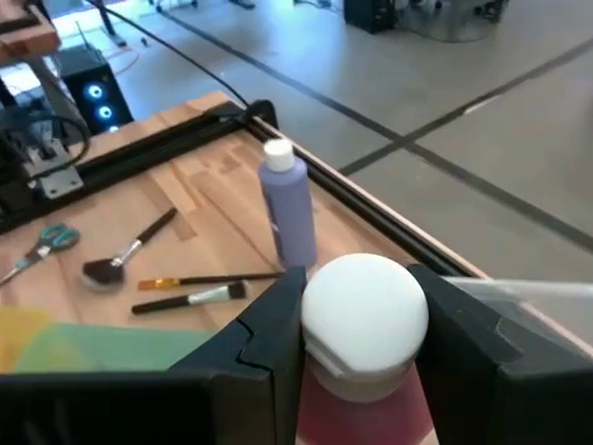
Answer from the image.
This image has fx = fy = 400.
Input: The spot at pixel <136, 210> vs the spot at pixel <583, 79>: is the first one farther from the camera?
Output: no
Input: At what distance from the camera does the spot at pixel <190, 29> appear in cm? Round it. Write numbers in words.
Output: four hundred two centimetres
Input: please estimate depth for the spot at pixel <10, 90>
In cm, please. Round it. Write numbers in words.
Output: two hundred fifty-eight centimetres
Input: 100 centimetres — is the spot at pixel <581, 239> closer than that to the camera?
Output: no
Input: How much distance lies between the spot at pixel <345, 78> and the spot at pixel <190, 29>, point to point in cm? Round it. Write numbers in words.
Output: two hundred three centimetres
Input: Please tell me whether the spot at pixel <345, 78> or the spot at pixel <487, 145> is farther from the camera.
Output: the spot at pixel <345, 78>
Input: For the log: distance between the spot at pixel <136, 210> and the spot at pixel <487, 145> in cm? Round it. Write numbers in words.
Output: one hundred ninety-four centimetres
